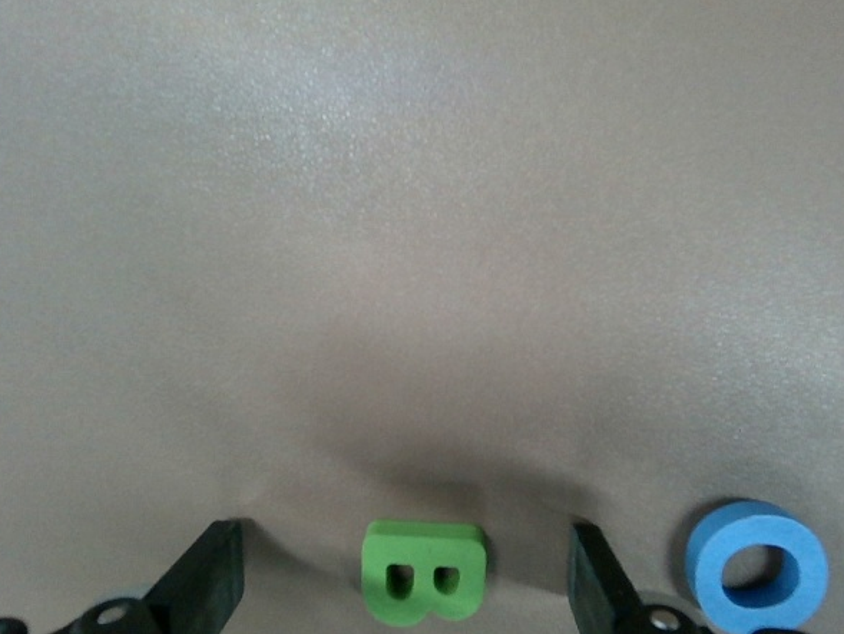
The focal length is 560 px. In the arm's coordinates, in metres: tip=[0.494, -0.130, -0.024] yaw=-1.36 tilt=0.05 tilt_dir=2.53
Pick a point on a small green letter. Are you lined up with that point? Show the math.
Small green letter: pixel (423, 568)
Where the gripper would land: (406, 552)
Offset right in the image ≈ 0.007 m
Offset up in the image ≈ 0.009 m (measured in the arm's xy plane; from this camera angle, the point appears below the landing spot)
Image right, in the arm's axes = (cos(yaw), sin(yaw)) = (cos(-1.36), sin(-1.36)) = (0.209, -0.978)
Image up, in the arm's axes = (-sin(yaw), cos(yaw)) = (0.978, 0.209)
Move = offset right · image right + offset up · image up = 0.007 · (0.209, -0.978) + 0.009 · (0.978, 0.209) = (0.010, -0.005) m
Goal = tip + move = (0.494, -0.130) + (0.010, -0.005) = (0.504, -0.135) m
Length of the move = √(0.010² + (-0.005)²) = 0.011 m
Lined up (within 0.02 m)? 0.011 < 0.02, so yes
